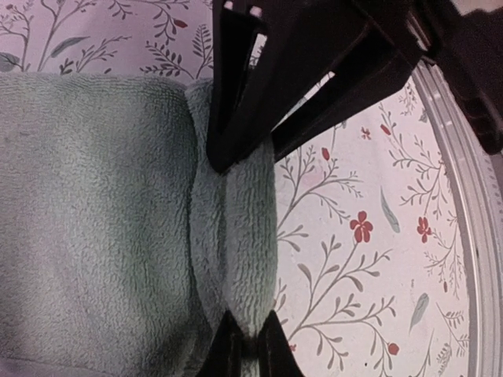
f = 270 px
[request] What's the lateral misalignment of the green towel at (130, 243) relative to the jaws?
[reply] 4.7 cm to the left or so.
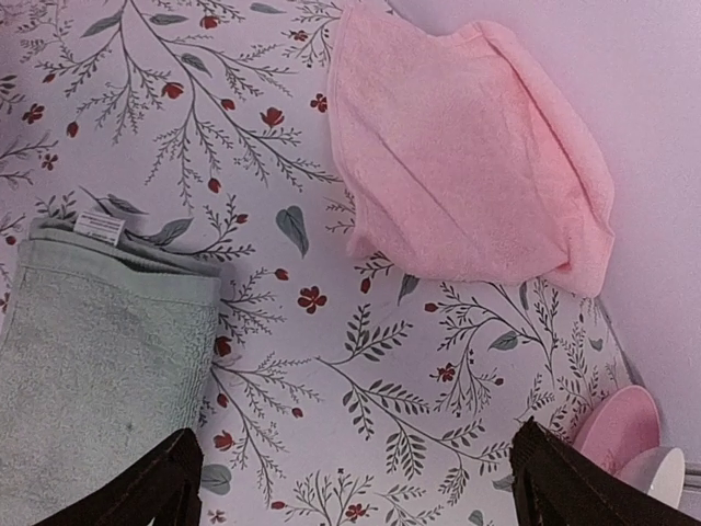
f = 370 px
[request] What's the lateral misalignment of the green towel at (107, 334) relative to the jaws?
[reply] 13.9 cm to the left or so.
